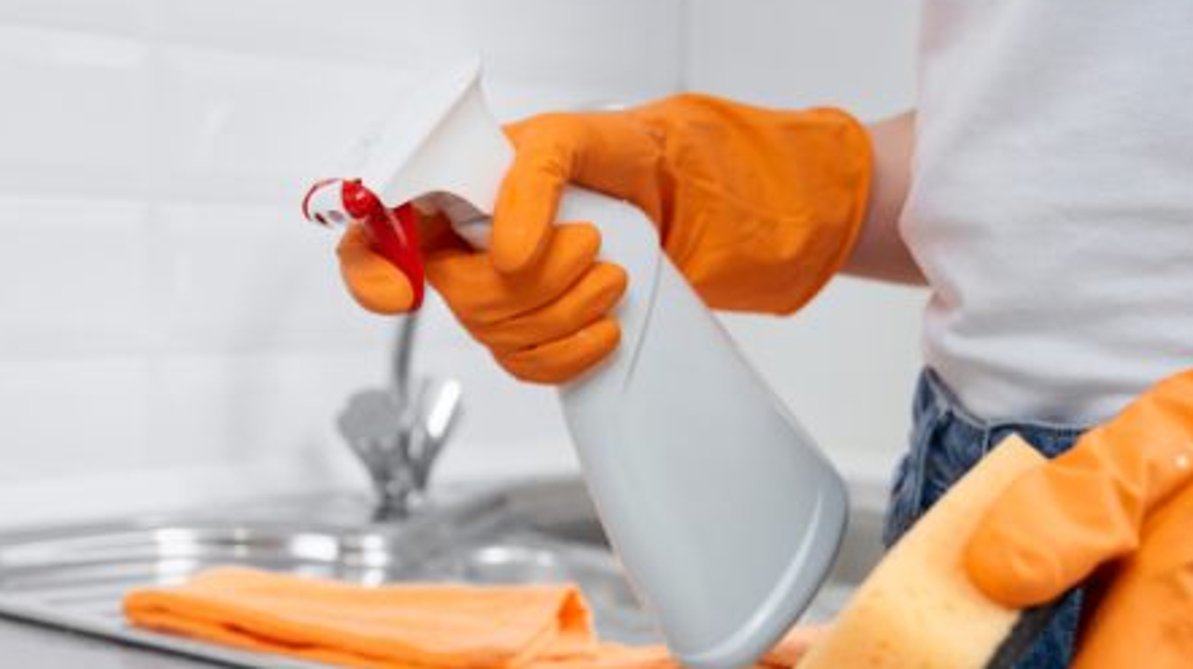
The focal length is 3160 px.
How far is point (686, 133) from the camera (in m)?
1.343
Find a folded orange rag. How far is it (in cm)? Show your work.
Location: (430, 629)
Opposite edges: (128, 597), (786, 667)
Size in pixels = √((786 − 128)² + (667 − 597)²) = 662 px
Real size ≈ 27.9 cm
Distance = focal length × real size ÷ size in pixels = 3160 × 27.9 ÷ 662 = 133.2 cm
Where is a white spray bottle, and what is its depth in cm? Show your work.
Location: (643, 405)
Opposite edges: (406, 103), (800, 611)
Size in pixels = √((800 − 406)² + (611 − 103)²) = 643 px
Real size ≈ 24.3 cm
Distance = focal length × real size ÷ size in pixels = 3160 × 24.3 ÷ 643 = 119.4 cm
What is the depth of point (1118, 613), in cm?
100.8
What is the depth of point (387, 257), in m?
1.192
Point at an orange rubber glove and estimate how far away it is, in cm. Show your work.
Location: (697, 203)
Opposite edges: (357, 300), (870, 160)
Size in pixels = √((870 − 357)² + (300 − 160)²) = 532 px
Real size ≈ 22.6 cm
Distance = focal length × real size ÷ size in pixels = 3160 × 22.6 ÷ 532 = 134.2 cm
